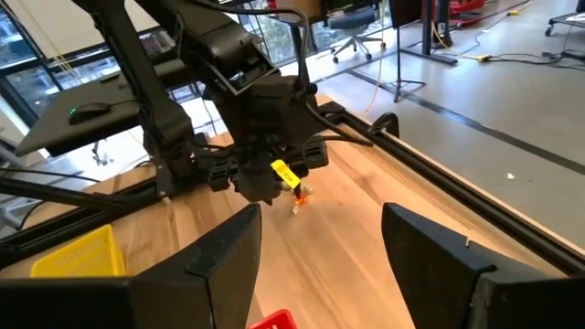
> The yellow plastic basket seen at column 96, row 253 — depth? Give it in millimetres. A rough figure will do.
463
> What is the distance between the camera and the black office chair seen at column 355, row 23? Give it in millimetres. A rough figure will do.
3179
